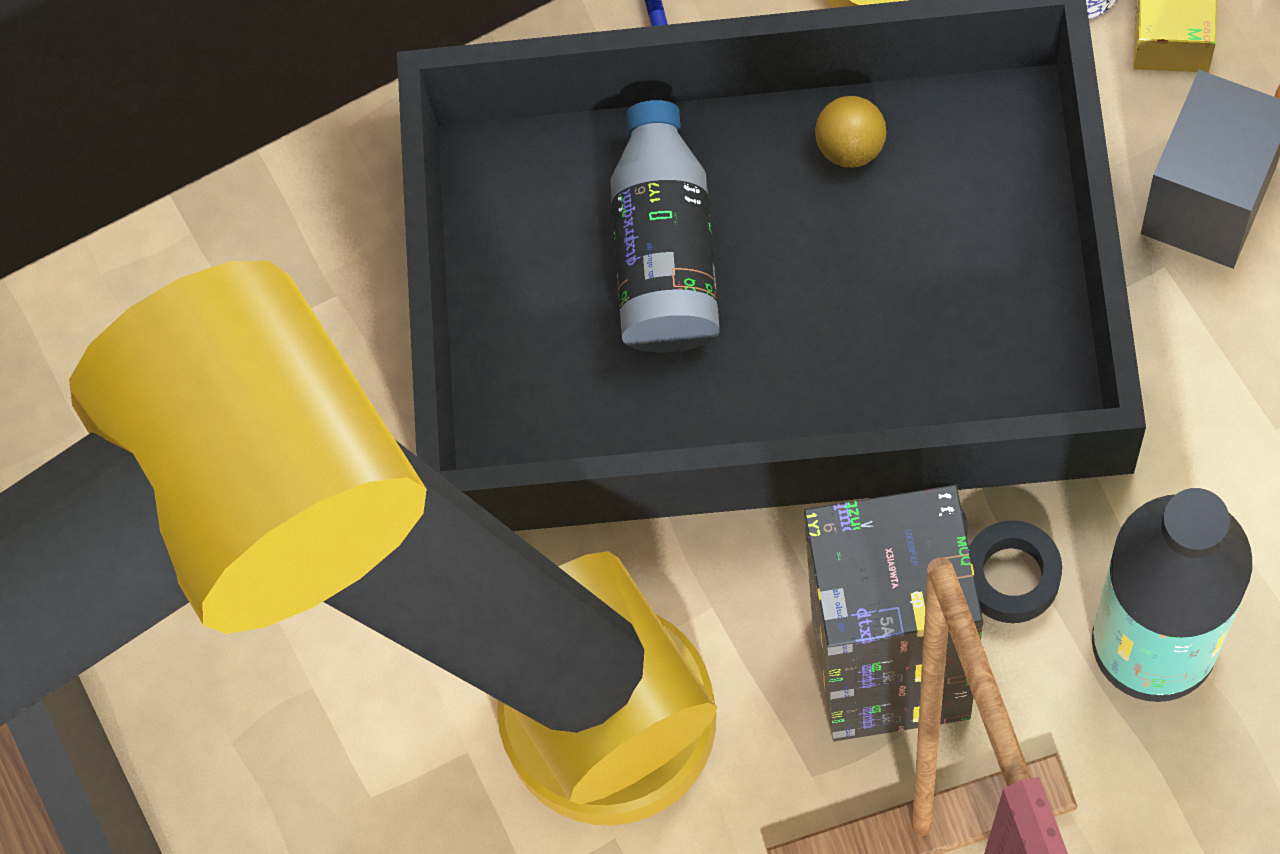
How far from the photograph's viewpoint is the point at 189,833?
1534mm

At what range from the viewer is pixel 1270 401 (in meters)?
1.569

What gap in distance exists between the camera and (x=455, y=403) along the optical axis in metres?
1.602

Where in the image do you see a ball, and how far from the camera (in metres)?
(850, 131), 1.598 metres

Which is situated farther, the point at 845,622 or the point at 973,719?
the point at 973,719

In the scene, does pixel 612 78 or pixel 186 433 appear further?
pixel 612 78

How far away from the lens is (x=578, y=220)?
1634 millimetres

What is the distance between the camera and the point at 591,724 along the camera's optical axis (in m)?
1.395

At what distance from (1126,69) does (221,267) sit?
0.810 metres

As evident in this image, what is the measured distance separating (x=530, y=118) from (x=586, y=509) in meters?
0.248

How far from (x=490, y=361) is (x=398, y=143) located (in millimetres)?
149

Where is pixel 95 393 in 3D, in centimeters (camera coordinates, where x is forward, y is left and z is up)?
(96.4, 18.2, 1.1)

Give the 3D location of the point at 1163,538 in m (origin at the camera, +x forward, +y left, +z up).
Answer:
(1.352, -0.246, -0.052)

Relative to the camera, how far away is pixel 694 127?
1.648m

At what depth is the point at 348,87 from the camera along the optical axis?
2.164 metres

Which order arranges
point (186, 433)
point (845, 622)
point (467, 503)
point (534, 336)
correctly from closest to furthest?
point (186, 433) < point (467, 503) < point (845, 622) < point (534, 336)

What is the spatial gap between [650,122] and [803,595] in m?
0.278

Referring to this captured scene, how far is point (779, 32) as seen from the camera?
1.584 metres
